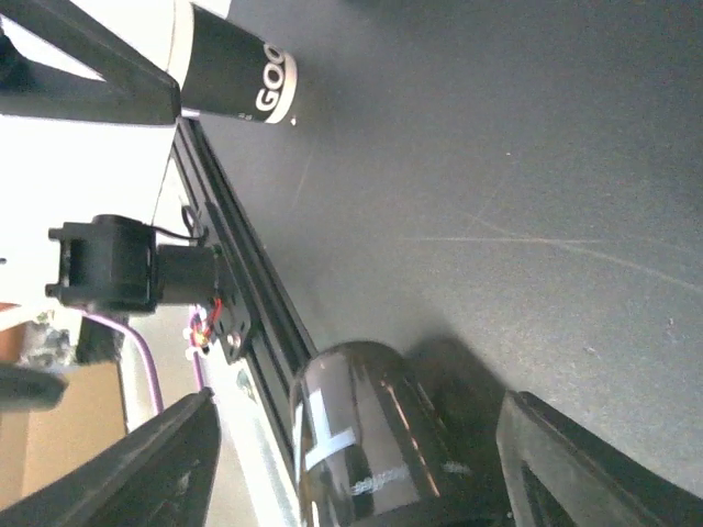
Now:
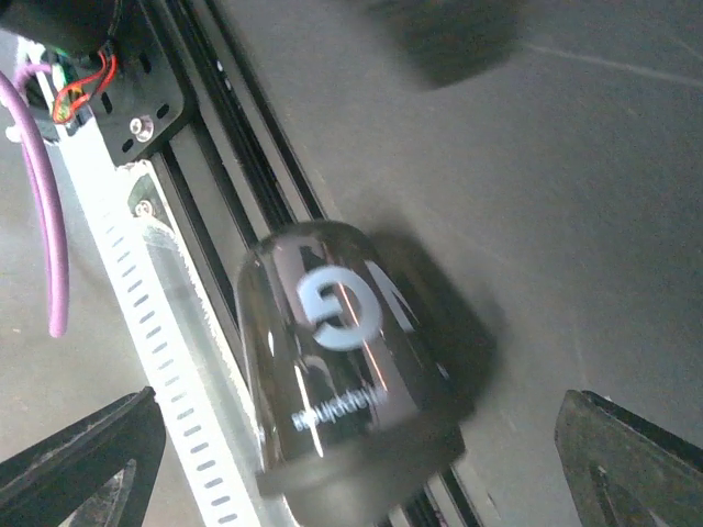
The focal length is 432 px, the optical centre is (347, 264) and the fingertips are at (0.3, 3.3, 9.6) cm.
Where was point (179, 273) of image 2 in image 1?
[265, 435]
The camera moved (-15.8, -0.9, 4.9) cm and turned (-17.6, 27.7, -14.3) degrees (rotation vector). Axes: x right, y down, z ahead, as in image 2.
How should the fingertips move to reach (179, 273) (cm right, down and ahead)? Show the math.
Same point in image 1: (265, 435)
Lens distortion: small
With the camera's turn undone = (265, 435) rotated by (17.6, -27.7, 14.3) degrees = (-13, 258)
Disparity in x = -13 - 179 = -192 px
Pixels from centre = -13 - 347 = -360 px
Depth = (focal length · move right - pixels from centre · move ahead) / disparity = (432 · (-15.8) - (-360) · 4.9) / (-192) = (-6825.6 - (-1764)) / (-192) = -5061.6 / (-192) = 26.4 cm
Right of the camera = (x - centre x) · depth / focal length = (179 - 347) · 26.4 / 432 = -10.3 cm
Down from the camera = (y - centre y) · depth / focal length = (273 - 264) · 26.4 / 432 = 0.5 cm
From the fingertips = (right, down, depth) - fingertips = (-10.3, 0.5, 26.4) - (0.3, 3.3, 9.6) = (-10.6, -2.8, 16.8) cm
Is that point where the fingertips would close? no
